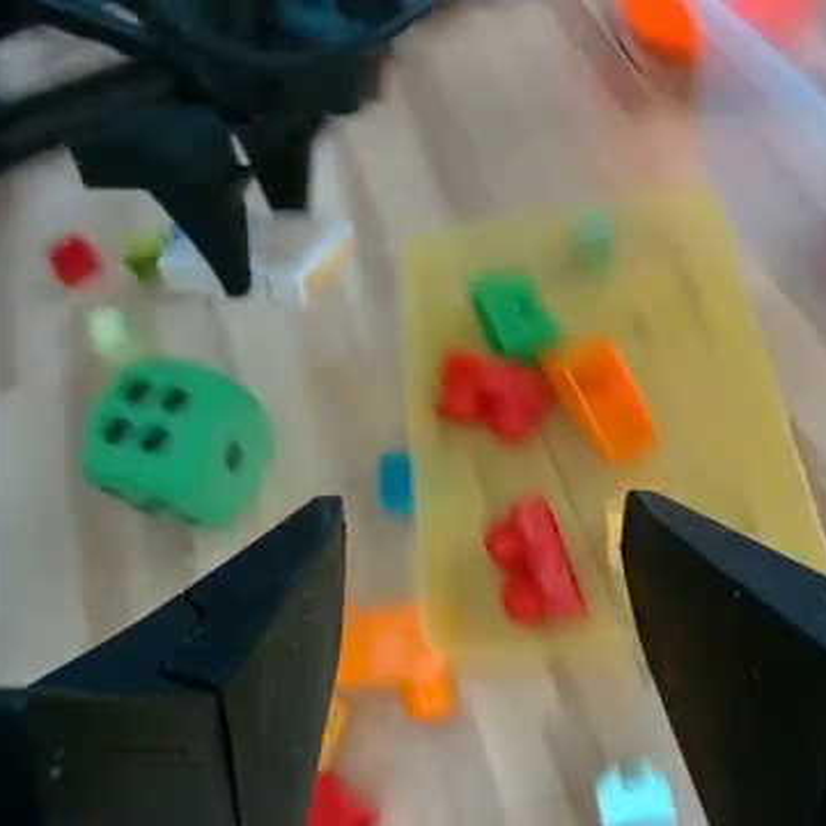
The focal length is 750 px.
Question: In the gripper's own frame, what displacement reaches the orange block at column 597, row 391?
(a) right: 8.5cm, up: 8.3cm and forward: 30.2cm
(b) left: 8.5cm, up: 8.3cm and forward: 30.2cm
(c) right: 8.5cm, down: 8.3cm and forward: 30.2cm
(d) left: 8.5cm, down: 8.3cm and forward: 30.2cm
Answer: (c)

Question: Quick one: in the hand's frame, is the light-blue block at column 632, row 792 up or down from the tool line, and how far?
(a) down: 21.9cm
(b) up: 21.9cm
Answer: (a)

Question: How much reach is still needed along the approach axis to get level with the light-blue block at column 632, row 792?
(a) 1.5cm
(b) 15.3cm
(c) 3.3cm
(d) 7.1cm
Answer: (b)

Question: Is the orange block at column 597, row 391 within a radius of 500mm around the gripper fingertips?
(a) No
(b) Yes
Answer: (b)

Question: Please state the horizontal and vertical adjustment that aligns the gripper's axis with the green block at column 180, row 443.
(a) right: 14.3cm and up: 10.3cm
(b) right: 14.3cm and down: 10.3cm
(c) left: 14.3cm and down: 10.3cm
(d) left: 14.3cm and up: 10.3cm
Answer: (c)

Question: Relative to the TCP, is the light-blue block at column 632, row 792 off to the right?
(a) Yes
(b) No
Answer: (a)

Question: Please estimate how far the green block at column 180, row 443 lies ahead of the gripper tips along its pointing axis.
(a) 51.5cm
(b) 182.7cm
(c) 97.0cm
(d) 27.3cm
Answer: (d)

